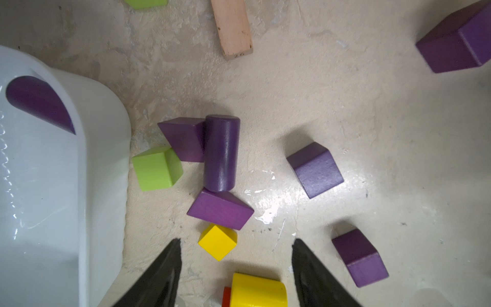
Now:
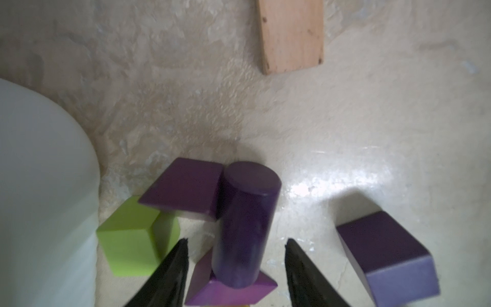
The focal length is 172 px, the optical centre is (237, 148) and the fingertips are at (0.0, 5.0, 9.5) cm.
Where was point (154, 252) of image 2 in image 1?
[167, 170]
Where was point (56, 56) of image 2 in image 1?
[107, 61]
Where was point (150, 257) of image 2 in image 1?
[166, 174]
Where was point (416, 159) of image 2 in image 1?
[326, 103]
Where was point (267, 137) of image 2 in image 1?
[232, 98]
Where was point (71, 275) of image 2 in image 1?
[115, 194]
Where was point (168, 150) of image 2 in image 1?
[173, 113]
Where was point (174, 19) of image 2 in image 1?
[174, 34]
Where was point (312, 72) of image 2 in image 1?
[253, 56]
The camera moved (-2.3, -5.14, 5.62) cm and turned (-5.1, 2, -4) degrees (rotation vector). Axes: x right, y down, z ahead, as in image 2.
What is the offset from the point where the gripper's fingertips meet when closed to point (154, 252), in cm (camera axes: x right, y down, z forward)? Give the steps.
In image 1: (167, 170)
Lens distortion: small
With the camera's turn undone = (167, 170) rotated by (5.1, -2, 4) degrees = (160, 150)
Shift in y = 150 - 252 = -102 px
Pixels from centre = 150 - 148 = 2 px
Depth = (focal length * move down - pixels from centre * move ahead) / shift = (172 * (-5.14) - 2 * 5.62) / (-102) = (-884.08 - 11.24) / (-102) = -895.32 / (-102) = 8.8 cm
Right of the camera ≈ -4.2 cm
Down from the camera ≈ 5.0 cm
Offset = (right, down, depth) - fingertips = (-4.2, 5.0, 8.8) - (0.0, 5.0, 9.5) = (-4.2, 0.0, -0.7) cm
Would closing now pinch that exact spot? maybe
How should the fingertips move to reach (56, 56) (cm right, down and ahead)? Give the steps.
In image 1: (107, 61)
Lens distortion: small
With the camera's turn undone = (107, 61) rotated by (5.1, -2, 4) degrees = (97, 28)
Shift in x = 97 - 56 = 41 px
Pixels from centre = 97 - 237 = -140 px
Depth = (focal length * move right - pixels from centre * move ahead) / shift = (172 * (-2.3) - (-140) * 5.62) / 41 = (-395.6 - (-786.8)) / 41 = 391.2 / 41 = 9.5 cm
Right of the camera ≈ -10.1 cm
Down from the camera ≈ -4.8 cm
Offset = (right, down, depth) - fingertips = (-10.1, -4.8, 9.5) - (0.0, 5.0, 9.5) = (-10.1, -9.8, 0.0) cm
Would closing now pinch that exact spot? no
